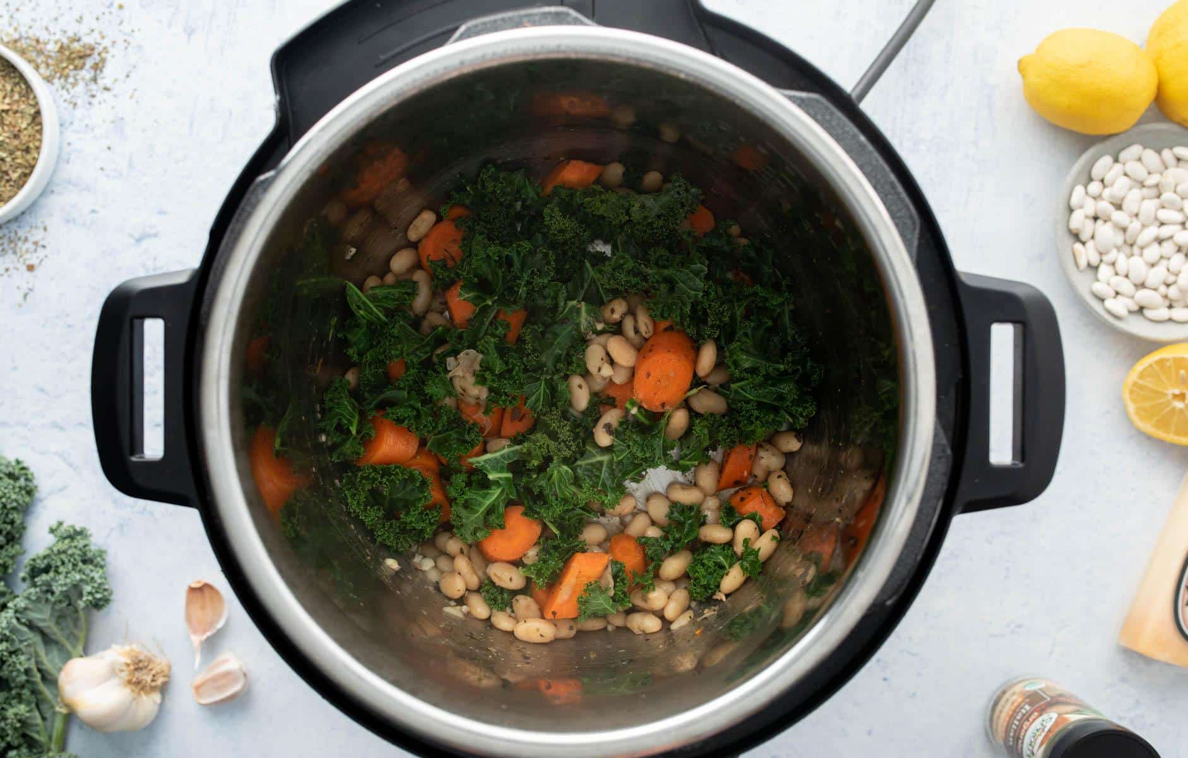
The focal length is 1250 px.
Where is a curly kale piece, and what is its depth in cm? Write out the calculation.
Pixel: (391, 504)
Endpoints: (344, 473), (432, 532)
Size in pixels = √((432 - 344)² + (532 - 473)²) = 106 px
Actual size ≈ 4.9 cm
Distance = focal length · actual size / size in pixels = 1250 · 4.9 / 106 = 57.8 cm
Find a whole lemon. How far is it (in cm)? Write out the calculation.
Pixel: (1088, 81)
Endpoints: (1019, 71), (1155, 90)
Size in pixels = √((1155 - 1019)² + (90 - 71)²) = 137 px
Actual size ≈ 6.6 cm
Distance = focal length · actual size / size in pixels = 1250 · 6.6 / 137 = 60.2 cm
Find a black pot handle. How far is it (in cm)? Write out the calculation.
Pixel: (129, 388)
Endpoints: (142, 278), (142, 497)
Size in pixels = 497 - 278 = 219 px
Actual size ≈ 8.8 cm
Distance = focal length · actual size / size in pixels = 1250 · 8.8 / 219 = 50.2 cm
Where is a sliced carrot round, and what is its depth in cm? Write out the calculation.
Pixel: (664, 369)
Endpoints: (650, 410), (677, 331)
Size in pixels = √((677 - 650)² + (410 - 331)²) = 83 px
Actual size ≈ 4.0 cm
Distance = focal length · actual size / size in pixels = 1250 · 4.0 / 83 = 60.2 cm
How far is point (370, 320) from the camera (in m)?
0.580
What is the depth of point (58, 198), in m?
0.645
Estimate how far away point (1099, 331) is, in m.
0.648
